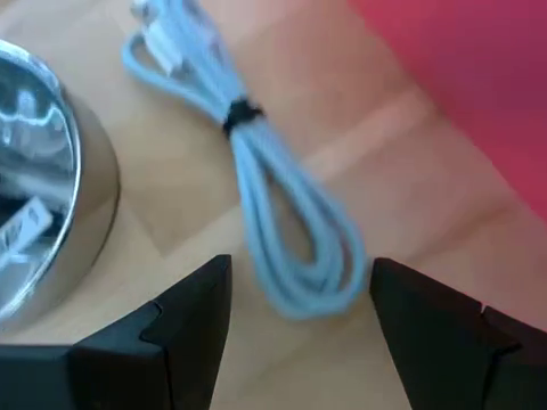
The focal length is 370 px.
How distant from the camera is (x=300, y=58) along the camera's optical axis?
12.7 centimetres

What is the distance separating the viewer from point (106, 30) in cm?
13.2

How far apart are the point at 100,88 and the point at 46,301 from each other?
73 mm

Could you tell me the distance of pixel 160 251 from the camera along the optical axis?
0.114m

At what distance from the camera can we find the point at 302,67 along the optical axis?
126mm

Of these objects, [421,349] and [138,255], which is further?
[138,255]

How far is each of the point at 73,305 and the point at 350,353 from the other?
0.085 m

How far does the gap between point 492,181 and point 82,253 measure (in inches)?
4.98

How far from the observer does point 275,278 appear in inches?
4.25

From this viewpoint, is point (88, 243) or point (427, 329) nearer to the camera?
point (427, 329)

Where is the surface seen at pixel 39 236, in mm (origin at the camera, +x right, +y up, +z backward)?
(-65, -9, -99)

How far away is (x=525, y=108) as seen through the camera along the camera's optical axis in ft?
0.392

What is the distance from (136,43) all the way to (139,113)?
0.026 metres

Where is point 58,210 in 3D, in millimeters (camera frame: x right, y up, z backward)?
(-61, -1, -101)

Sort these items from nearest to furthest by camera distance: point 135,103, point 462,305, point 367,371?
point 462,305 → point 367,371 → point 135,103

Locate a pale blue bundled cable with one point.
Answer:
(283, 216)

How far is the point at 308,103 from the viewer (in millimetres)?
123

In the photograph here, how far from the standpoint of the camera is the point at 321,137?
120 millimetres
